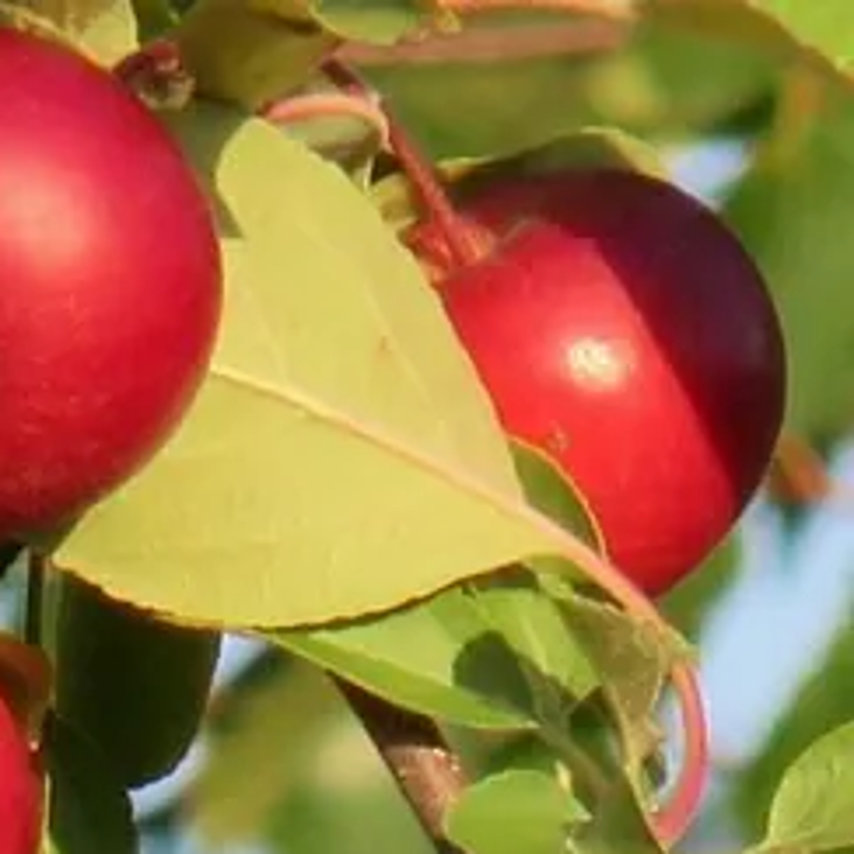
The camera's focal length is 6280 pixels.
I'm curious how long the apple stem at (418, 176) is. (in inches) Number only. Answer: 1.3
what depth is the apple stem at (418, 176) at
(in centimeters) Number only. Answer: 81.6
